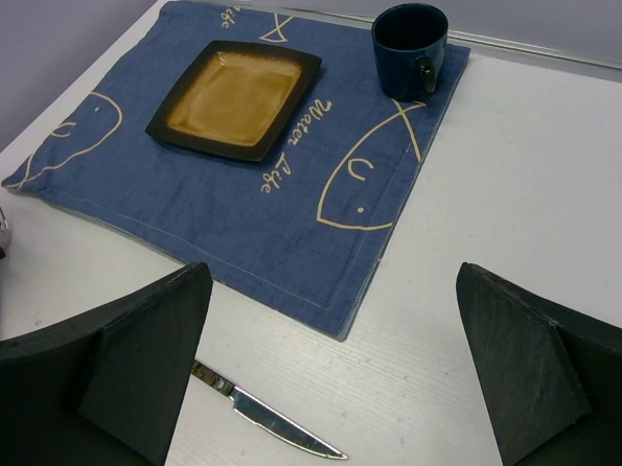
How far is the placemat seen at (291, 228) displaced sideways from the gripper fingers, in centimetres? Probably 4.5 cm left.
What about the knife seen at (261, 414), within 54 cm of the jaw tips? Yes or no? yes
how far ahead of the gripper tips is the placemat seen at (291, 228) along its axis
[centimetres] That'd be 20.4 cm.
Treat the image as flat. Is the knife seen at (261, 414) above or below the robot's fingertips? The knife seen at (261, 414) appears below the robot's fingertips in the image.
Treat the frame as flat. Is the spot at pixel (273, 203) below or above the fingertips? In the frame, the spot at pixel (273, 203) is above the fingertips.
